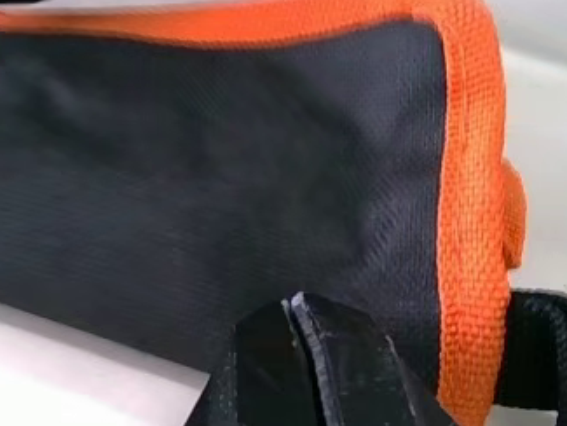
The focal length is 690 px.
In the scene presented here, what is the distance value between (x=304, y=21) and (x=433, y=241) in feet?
0.17

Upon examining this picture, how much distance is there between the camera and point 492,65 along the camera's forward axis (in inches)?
4.62

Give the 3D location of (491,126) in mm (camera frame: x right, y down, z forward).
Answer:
(33, -14, 113)

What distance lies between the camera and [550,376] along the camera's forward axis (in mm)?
102

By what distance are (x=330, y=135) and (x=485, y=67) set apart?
0.091 ft

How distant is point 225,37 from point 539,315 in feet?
0.26

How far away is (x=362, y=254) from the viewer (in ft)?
0.33

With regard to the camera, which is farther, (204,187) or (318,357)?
(204,187)

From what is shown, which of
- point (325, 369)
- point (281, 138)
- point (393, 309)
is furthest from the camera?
point (281, 138)

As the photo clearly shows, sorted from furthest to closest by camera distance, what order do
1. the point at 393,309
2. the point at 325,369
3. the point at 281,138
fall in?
the point at 281,138, the point at 393,309, the point at 325,369

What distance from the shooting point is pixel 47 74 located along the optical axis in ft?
0.44

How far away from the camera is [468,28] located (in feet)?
0.39

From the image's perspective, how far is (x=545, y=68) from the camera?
20.7 centimetres

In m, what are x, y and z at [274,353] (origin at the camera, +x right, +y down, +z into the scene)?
(-0.001, 0.016, 0.076)

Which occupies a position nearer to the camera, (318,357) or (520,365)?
(318,357)

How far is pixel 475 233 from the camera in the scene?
10.2 cm

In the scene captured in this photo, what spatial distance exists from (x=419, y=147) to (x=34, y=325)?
0.07 metres

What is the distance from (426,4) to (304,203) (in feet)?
0.14

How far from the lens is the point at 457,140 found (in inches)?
4.40

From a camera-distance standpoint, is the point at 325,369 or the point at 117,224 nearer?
the point at 325,369

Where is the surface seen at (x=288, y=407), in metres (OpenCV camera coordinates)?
(0.000, 0.019, 0.066)

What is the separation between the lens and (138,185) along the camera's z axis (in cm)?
11.5
